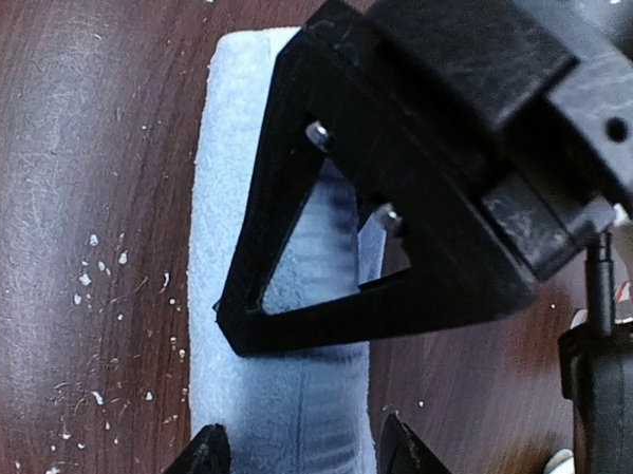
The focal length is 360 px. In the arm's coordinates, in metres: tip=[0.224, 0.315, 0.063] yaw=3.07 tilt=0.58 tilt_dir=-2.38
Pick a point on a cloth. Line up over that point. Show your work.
Cloth: pixel (293, 411)
Where the gripper would land: (305, 442)
Error right in the picture ~ -0.003 m
Error up in the picture ~ 0.010 m
Picture right, in the arm's axes = (cos(yaw), sin(yaw)) = (cos(3.07), sin(3.07)) = (-0.997, 0.072)
Picture up, in the arm's axes = (-sin(yaw), cos(yaw)) = (-0.072, -0.997)
Move = error right * picture right + error up * picture up = -0.003 * (-0.997, 0.072) + 0.010 * (-0.072, -0.997) = (0.002, -0.010) m
New position = tip + move = (0.224, 0.315) + (0.002, -0.010) = (0.226, 0.305) m
Length of the move = sqrt(0.002**2 + (-0.010)**2) = 0.010 m
Lined up to begin with (within 0.02 m)? 0.010 < 0.02, so yes
